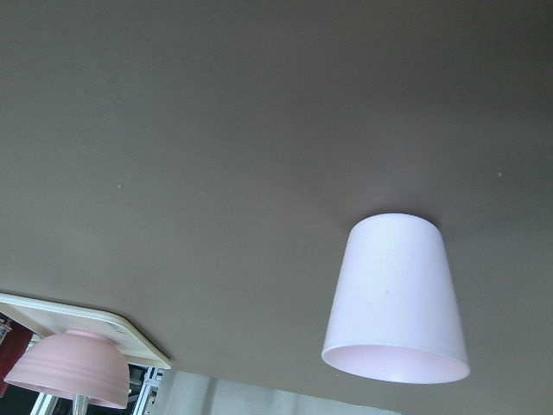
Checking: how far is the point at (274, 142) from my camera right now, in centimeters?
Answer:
About 21.0 centimeters
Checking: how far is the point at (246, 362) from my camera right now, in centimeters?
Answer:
About 67.8 centimeters
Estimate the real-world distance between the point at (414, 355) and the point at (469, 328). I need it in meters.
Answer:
About 0.169 meters
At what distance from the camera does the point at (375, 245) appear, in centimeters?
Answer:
About 23.1 centimeters
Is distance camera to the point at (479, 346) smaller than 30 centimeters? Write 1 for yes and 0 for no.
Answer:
0
